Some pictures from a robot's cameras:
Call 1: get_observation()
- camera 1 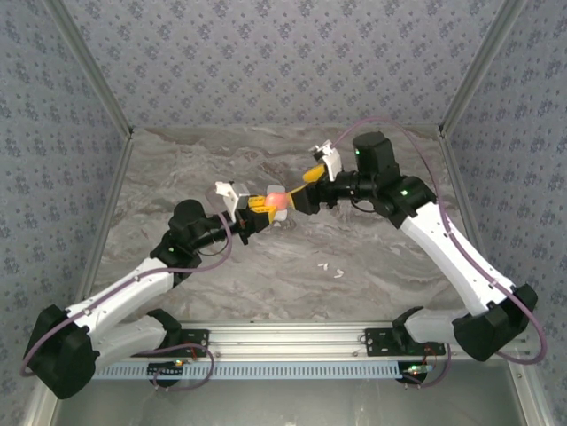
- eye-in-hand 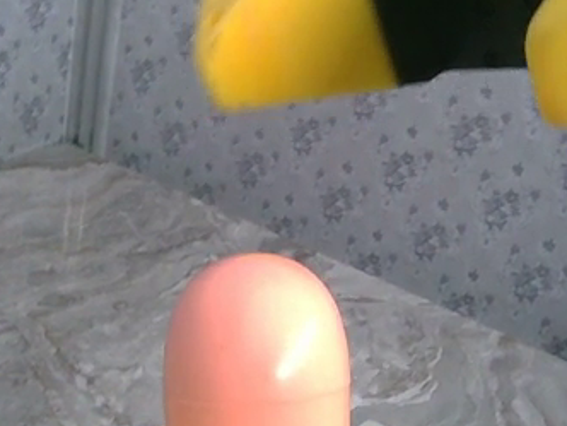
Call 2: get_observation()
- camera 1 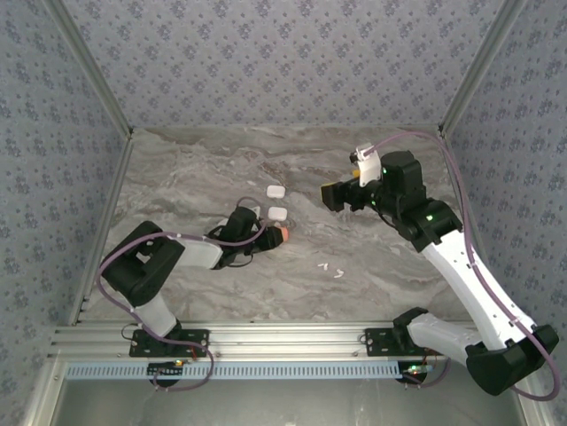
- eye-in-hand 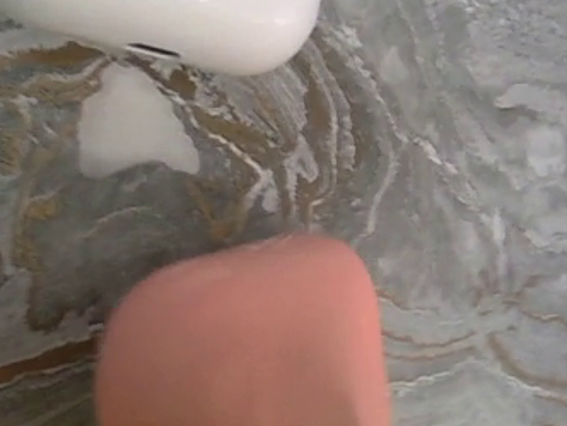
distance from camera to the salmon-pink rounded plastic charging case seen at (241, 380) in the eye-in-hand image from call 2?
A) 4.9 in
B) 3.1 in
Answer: B)
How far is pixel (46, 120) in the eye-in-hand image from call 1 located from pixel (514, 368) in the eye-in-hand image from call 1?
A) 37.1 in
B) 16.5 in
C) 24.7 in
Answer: C)
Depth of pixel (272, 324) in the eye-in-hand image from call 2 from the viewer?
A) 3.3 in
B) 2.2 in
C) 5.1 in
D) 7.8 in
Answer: A)
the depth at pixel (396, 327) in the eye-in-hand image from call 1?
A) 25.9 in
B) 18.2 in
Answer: A)
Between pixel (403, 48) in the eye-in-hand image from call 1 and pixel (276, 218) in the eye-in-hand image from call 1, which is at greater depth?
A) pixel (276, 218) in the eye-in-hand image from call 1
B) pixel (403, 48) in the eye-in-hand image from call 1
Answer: A)
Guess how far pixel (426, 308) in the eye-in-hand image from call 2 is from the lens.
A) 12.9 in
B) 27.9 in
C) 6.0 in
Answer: C)
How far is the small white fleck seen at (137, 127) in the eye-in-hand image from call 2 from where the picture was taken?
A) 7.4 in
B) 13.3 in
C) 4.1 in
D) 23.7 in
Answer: C)
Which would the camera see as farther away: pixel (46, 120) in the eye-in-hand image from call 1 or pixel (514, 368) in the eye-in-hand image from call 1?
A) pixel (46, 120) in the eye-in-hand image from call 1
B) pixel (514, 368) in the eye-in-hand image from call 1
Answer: A)
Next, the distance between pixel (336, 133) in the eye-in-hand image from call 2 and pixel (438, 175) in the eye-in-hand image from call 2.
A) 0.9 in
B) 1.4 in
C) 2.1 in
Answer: B)
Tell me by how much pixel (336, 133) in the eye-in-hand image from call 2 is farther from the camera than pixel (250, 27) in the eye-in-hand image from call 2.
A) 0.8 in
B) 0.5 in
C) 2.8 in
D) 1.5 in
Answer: D)
